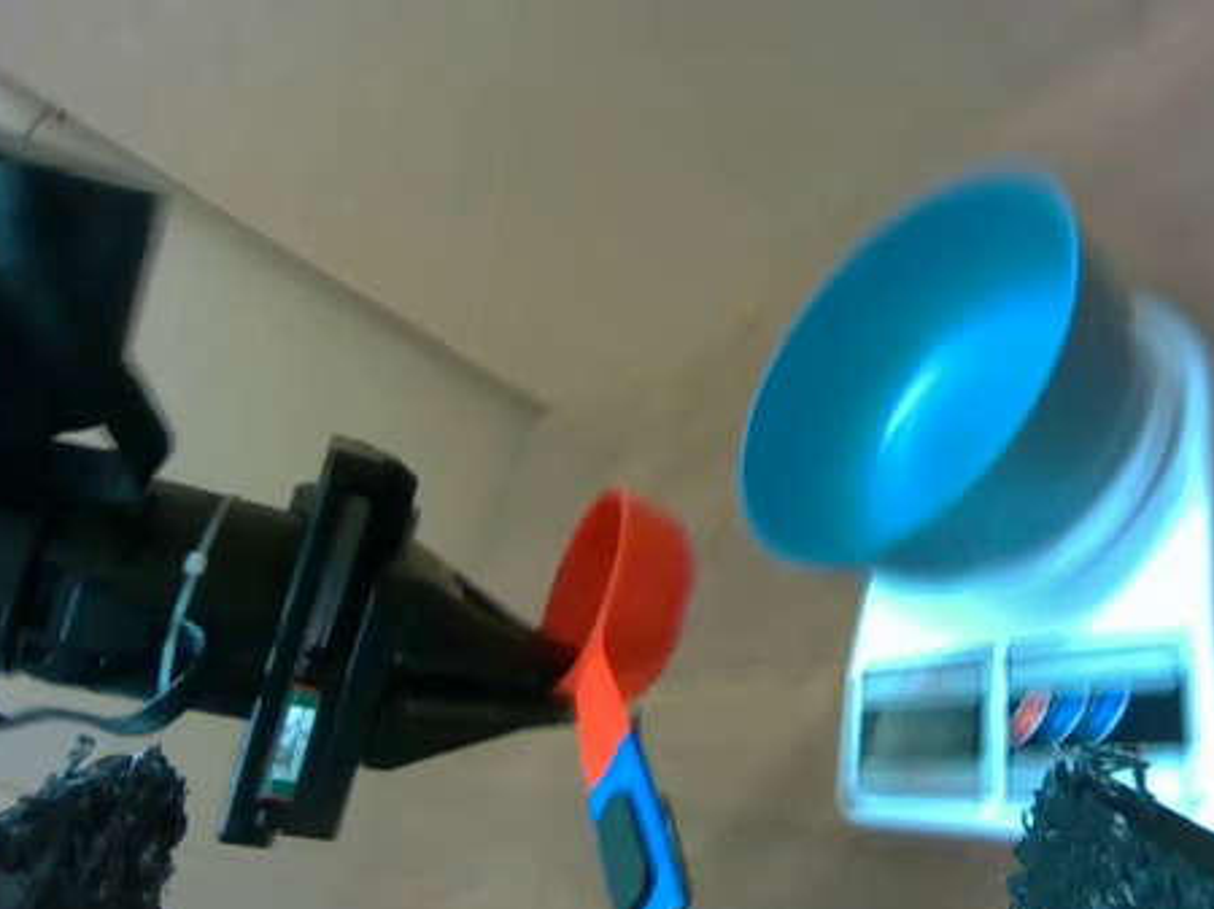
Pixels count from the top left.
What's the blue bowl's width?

roughly 15.8 centimeters

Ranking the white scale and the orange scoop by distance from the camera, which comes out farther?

the white scale

